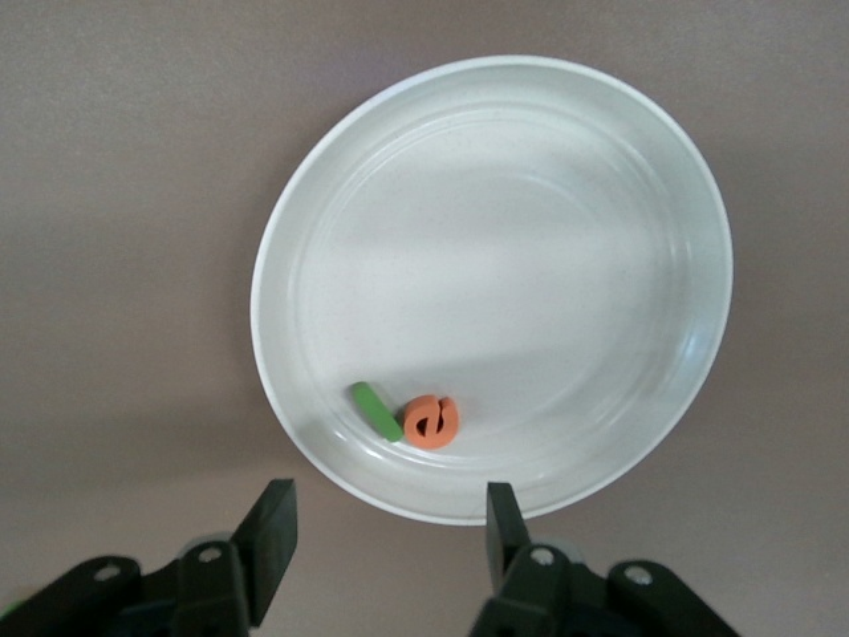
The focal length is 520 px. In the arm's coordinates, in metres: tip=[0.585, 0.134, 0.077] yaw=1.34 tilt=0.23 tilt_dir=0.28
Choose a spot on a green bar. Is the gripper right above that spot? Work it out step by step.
Green bar: at (373, 408)
Going straight down, the gripper lands at: (383, 406)
Error right in the picture: about -0.004 m
Error up in the picture: about 0.000 m
Picture right, in the arm's axes = (cos(yaw), sin(yaw)) = (cos(1.34), sin(1.34)) = (0.229, 0.973)
Picture up, in the arm's axes = (-sin(yaw), cos(yaw)) = (-0.973, 0.229)
Move = error right * picture right + error up * picture up = -0.004 * (0.229, 0.973) + 0.000 * (-0.973, 0.229) = (-0.001, -0.004) m
New position = tip + move = (0.585, 0.134) + (-0.001, -0.004) = (0.584, 0.130) m
Distance to move = sqrt((-0.001)^2 + (-0.004)^2) = 0.004 m
Lined up (within 0.02 m)? 0.004 < 0.02, so yes
